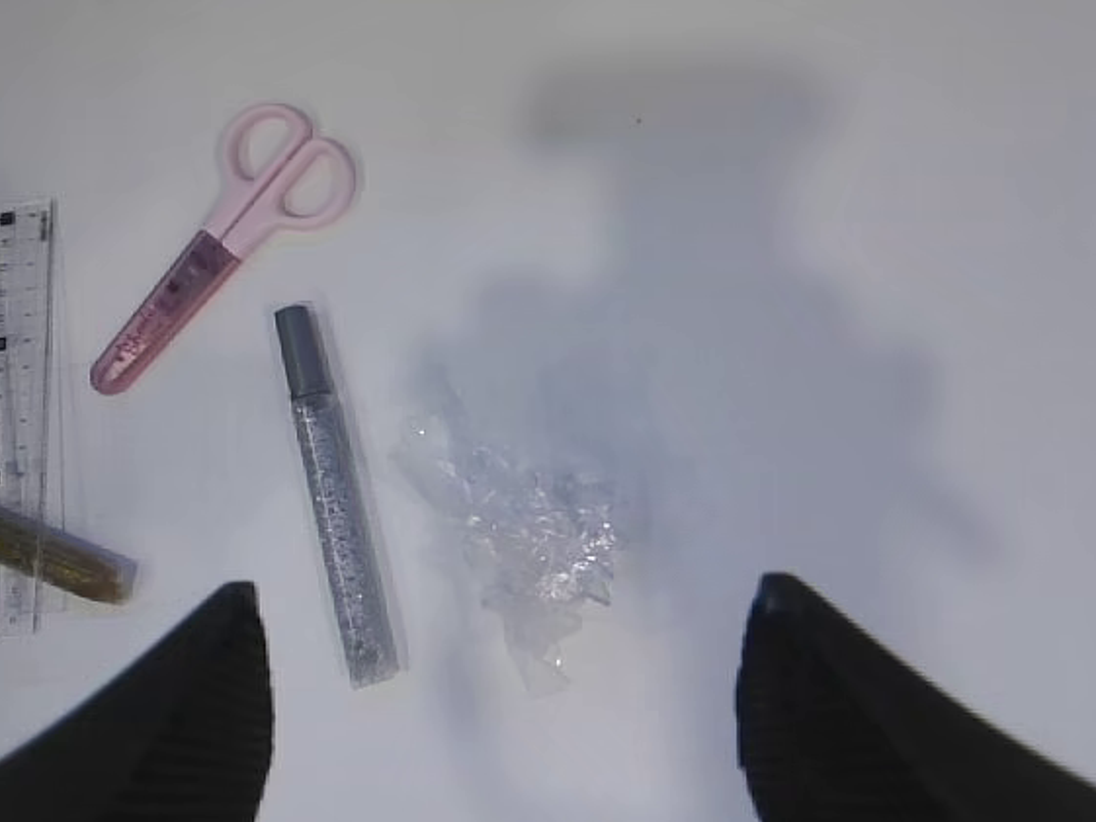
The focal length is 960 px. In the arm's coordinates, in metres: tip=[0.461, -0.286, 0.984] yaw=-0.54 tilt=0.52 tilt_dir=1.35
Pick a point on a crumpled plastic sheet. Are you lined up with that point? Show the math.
Crumpled plastic sheet: pixel (524, 530)
Going straight down, the gripper lands at: (594, 517)
Offset right in the image ≈ -0.023 m
Offset up in the image ≈ -0.004 m
Image right, in the arm's axes = (cos(yaw), sin(yaw)) = (cos(-0.54), sin(-0.54)) = (0.858, -0.514)
Image up, in the arm's axes = (-sin(yaw), cos(yaw)) = (0.514, 0.858)
Move = offset right · image right + offset up · image up = -0.023 · (0.858, -0.514) + (-0.004) · (0.514, 0.858) = (-0.022, 0.008) m
New position = tip + move = (0.461, -0.286) + (-0.022, 0.008) = (0.439, -0.278) m
Distance to move = √((-0.022)² + 0.008²) = 0.023 m
Lined up (within 0.02 m)? 0.023 ≥ 0.02, so no
